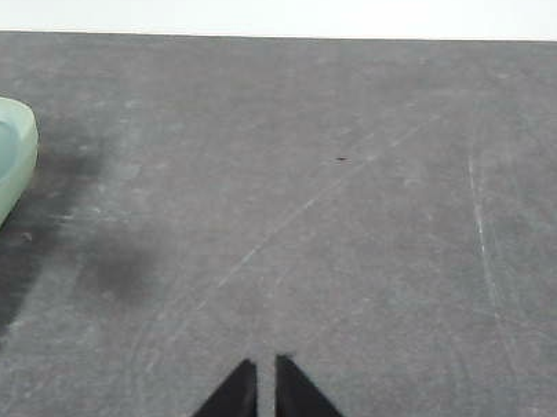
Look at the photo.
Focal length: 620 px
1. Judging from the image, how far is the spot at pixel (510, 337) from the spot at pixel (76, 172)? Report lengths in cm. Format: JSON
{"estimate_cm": 29.0}
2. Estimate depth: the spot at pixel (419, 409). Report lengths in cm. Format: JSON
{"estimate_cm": 26.1}
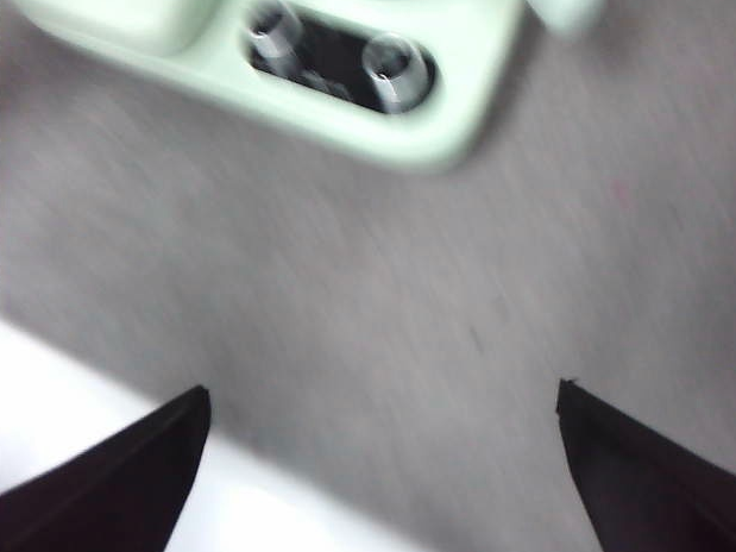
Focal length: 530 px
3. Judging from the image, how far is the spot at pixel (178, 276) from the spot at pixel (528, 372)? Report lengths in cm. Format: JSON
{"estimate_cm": 25.3}
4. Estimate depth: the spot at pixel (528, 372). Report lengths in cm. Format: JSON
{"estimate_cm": 33.5}
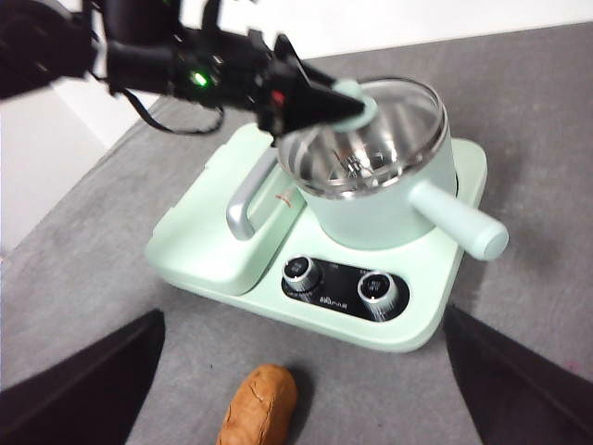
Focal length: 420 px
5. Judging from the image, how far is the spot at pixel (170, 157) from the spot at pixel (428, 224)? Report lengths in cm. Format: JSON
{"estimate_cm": 58.5}
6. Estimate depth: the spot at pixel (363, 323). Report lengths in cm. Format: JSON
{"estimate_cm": 36.8}
